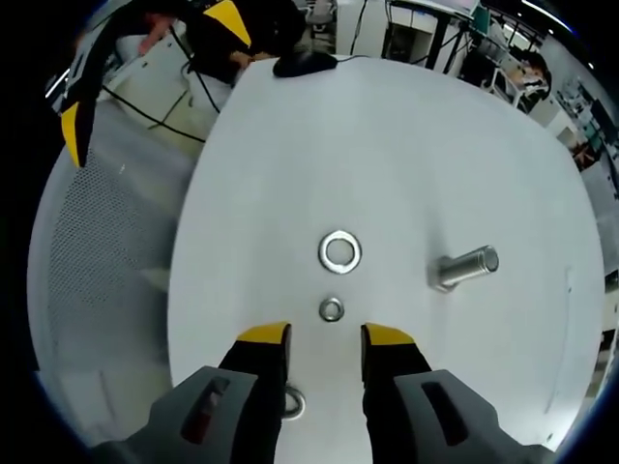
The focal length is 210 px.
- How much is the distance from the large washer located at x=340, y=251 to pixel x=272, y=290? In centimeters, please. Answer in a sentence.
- Taking depth into account, the large washer located at x=340, y=251 and pixel x=272, y=290 are 6.3 centimeters apart.
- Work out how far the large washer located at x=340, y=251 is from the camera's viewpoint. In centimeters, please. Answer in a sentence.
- The camera is separated from the large washer located at x=340, y=251 by 16.3 centimeters.
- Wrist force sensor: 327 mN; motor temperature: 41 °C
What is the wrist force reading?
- 327 mN
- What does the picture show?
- A gripper with yellow-tipped fingers is above a white table with small metal hardware on it.
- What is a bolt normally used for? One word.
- Fastening
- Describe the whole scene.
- A white tabletop holds a few metal rings and a metal bolt standing at the right. Dark gripper fingers with yellow tips reach in from the bottom. Behind the table is a cluttered indoor workspace with desks, cables and people.
